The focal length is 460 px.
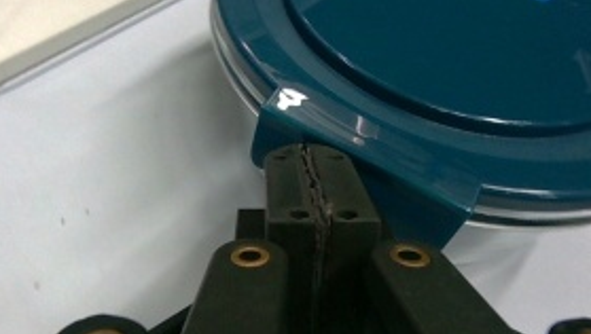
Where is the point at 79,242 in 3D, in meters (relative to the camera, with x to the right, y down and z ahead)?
(-0.073, 0.025, 0.149)

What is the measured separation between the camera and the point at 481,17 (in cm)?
14.0

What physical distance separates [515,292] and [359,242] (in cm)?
11.2

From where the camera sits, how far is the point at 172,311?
0.468 feet

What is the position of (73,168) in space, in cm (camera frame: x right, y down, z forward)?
(-8.3, 0.0, 16.6)

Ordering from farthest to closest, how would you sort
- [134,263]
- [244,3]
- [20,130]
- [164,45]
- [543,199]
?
[164,45], [20,130], [134,263], [244,3], [543,199]

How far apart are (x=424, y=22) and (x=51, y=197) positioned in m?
0.14

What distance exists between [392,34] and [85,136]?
0.400 feet

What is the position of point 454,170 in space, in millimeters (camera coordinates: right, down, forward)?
(32, 1, 97)

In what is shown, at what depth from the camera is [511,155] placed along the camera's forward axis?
0.336ft

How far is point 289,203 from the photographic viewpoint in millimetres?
82

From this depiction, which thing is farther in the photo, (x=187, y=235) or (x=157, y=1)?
(x=157, y=1)

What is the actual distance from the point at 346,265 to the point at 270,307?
0.071 ft

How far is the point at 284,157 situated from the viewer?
96 mm

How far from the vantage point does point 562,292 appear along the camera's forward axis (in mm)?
167

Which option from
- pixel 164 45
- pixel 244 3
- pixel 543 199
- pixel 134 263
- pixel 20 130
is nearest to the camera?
pixel 543 199

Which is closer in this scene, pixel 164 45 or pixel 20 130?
pixel 20 130

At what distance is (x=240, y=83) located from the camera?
0.385 ft

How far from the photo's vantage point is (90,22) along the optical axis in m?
0.20

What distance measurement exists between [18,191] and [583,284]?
0.20 metres

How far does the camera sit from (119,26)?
21.3cm

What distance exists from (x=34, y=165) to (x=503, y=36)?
162 millimetres
